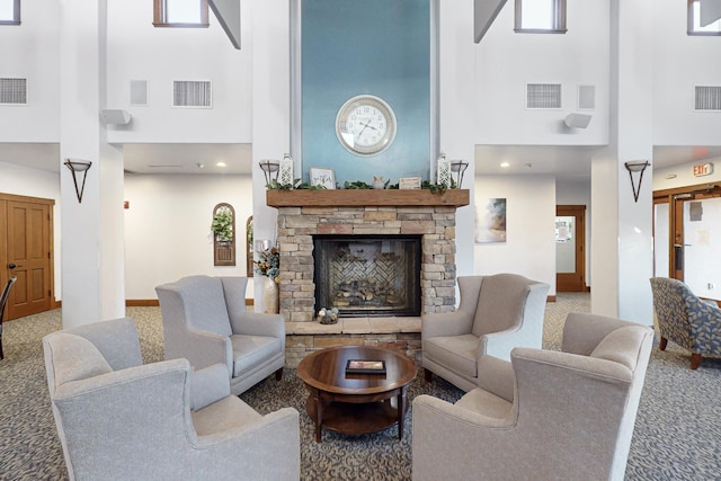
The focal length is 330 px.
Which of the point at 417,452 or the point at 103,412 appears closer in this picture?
the point at 103,412

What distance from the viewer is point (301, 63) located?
411 cm

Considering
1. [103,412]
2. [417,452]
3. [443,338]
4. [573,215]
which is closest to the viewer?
[103,412]

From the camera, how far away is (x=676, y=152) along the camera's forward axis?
503 cm

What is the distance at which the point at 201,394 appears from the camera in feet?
5.81

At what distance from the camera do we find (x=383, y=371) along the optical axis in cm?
227

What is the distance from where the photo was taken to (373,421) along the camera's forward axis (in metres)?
2.22

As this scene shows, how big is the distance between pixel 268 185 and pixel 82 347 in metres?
2.55

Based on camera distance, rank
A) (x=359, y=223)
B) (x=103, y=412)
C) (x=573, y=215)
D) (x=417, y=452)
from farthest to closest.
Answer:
(x=573, y=215), (x=359, y=223), (x=417, y=452), (x=103, y=412)

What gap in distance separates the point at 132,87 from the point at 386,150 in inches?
134

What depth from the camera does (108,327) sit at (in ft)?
5.41

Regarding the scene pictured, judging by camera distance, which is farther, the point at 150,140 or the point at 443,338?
the point at 150,140

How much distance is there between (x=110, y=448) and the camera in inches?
45.3

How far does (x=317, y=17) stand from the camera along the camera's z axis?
161 inches

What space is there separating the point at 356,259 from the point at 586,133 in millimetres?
3622

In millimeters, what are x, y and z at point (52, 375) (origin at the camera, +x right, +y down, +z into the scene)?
(-1093, 480, 1184)

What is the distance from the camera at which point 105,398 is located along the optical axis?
1.10 meters

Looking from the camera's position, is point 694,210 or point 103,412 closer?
point 103,412

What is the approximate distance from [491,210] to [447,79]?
3157 millimetres

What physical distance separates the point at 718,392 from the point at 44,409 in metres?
5.56

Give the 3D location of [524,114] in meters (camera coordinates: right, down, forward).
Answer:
(2.21, -1.70, 4.50)

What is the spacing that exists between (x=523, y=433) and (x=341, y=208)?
9.23 ft

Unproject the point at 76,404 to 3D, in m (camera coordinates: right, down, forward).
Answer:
(-0.91, 0.53, 1.07)
